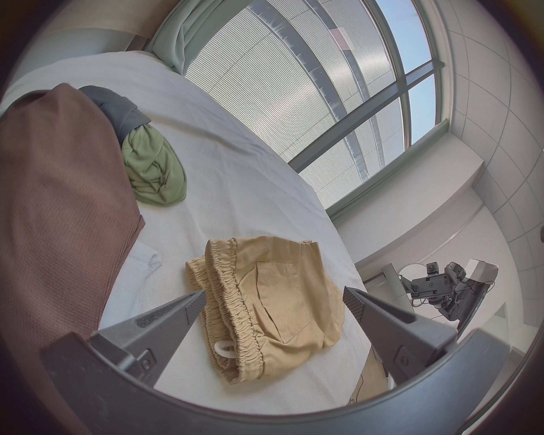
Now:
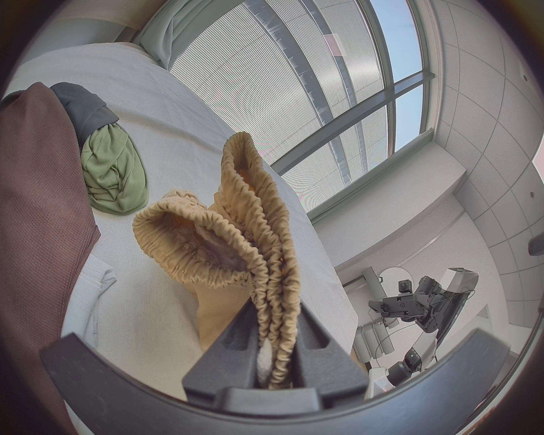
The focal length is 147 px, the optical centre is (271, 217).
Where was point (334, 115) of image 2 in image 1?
[347, 110]
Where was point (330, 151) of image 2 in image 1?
[346, 146]
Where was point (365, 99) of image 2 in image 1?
[377, 92]
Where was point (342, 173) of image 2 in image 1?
[358, 168]
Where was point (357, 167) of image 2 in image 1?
[373, 162]
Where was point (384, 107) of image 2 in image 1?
[398, 99]
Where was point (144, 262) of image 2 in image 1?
[186, 249]
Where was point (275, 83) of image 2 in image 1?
[288, 82]
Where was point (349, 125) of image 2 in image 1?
[363, 120]
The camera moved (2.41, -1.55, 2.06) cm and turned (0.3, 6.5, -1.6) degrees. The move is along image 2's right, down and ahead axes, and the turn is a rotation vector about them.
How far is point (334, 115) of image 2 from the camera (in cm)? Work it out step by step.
Same point in image 1: (347, 110)
Lens distortion: too large to triangulate
Estimated depth: about 123.2 cm
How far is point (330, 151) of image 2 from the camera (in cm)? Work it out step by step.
Same point in image 1: (346, 146)
Lens distortion: too large to triangulate
Estimated depth: about 150.4 cm
